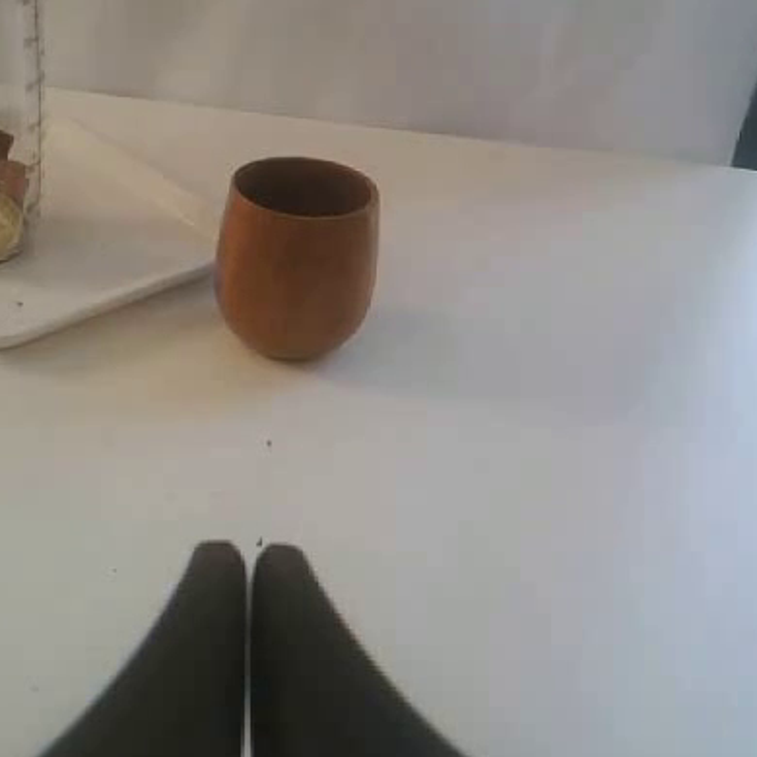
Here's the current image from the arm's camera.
Input: Estimate the wooden cup's real width, not how big it looks in the image. Tell me briefly.
Output: Width-wise, the wooden cup comes in at 6.9 centimeters.
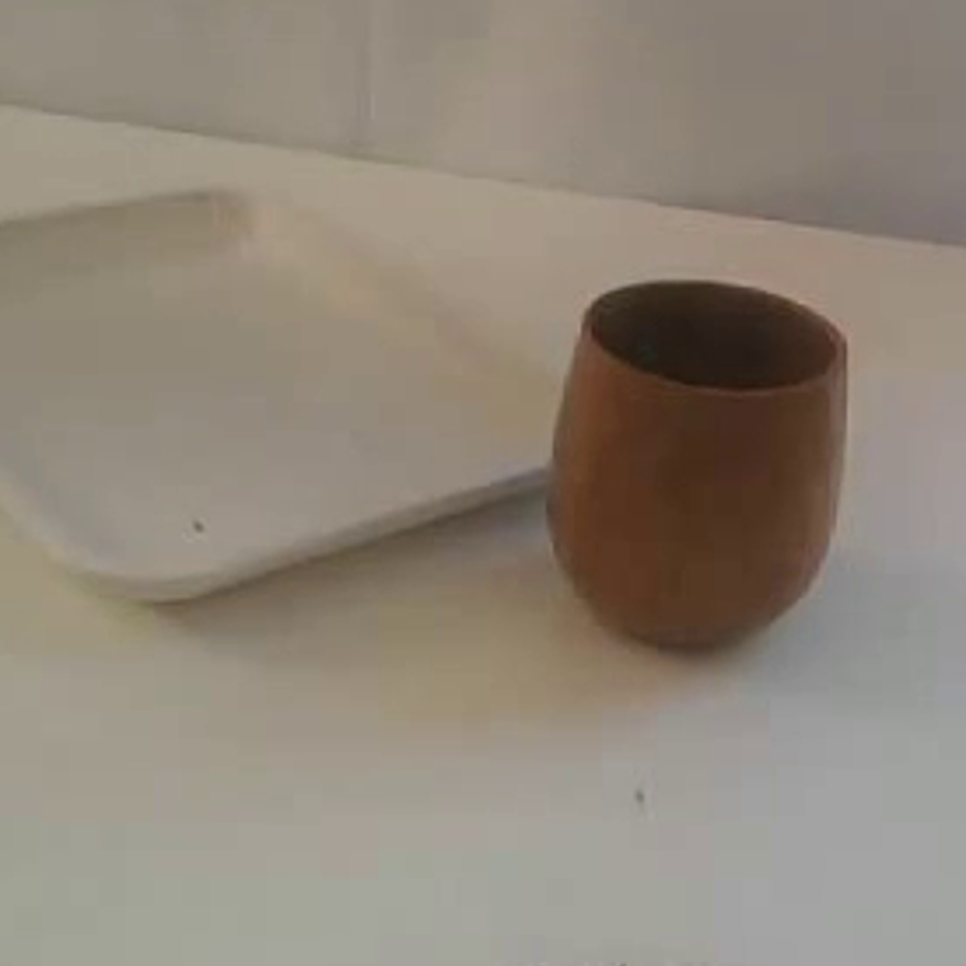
Input: Estimate the brown wooden cup's real width, not how big it looks in the image. Tell me briefly.
Output: Width-wise, the brown wooden cup comes in at 7.1 centimeters.
